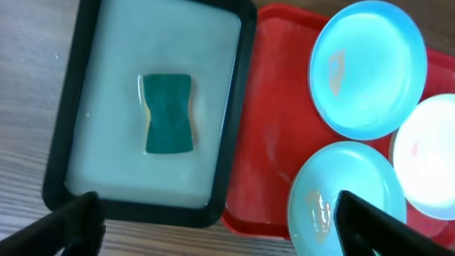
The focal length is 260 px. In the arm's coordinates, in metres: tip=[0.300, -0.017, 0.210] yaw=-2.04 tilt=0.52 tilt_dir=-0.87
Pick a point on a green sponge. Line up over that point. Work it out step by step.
Green sponge: pixel (167, 114)
Spot straight below the gripper: (180, 148)
Offset right in the image ~ -0.015 m
Offset up in the image ~ 0.037 m
Image right, in the arm's axes = (cos(yaw), sin(yaw)) = (cos(-2.04), sin(-2.04)) = (-0.452, -0.892)
Image up, in the arm's axes = (-sin(yaw), cos(yaw)) = (0.892, -0.452)
Move = offset right * image right + offset up * image up = -0.015 * (-0.452, -0.892) + 0.037 * (0.892, -0.452) = (0.040, -0.003) m
Goal = tip + move = (0.300, -0.017) + (0.040, -0.003) = (0.340, -0.020) m
Distance to move = sqrt(0.040**2 + (-0.003)**2) = 0.040 m
Lined up to begin with (within 0.02 m)? 0.040 >= 0.02, so no
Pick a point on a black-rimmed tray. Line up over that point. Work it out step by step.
Black-rimmed tray: pixel (125, 44)
Spot straight below the gripper: (180, 148)
Offset right in the image ~ -0.065 m
Offset up in the image ~ 0.119 m
Image right, in the arm's axes = (cos(yaw), sin(yaw)) = (cos(-2.04), sin(-2.04)) = (-0.452, -0.892)
Image up, in the arm's axes = (-sin(yaw), cos(yaw)) = (0.892, -0.452)
Move = offset right * image right + offset up * image up = -0.065 * (-0.452, -0.892) + 0.119 * (0.892, -0.452) = (0.136, 0.004) m
Goal = tip + move = (0.300, -0.017) + (0.136, 0.004) = (0.436, -0.013) m
Distance to move = sqrt(0.136**2 + 0.004**2) = 0.136 m
Lined up to begin with (within 0.02 m)? 0.136 >= 0.02, so no
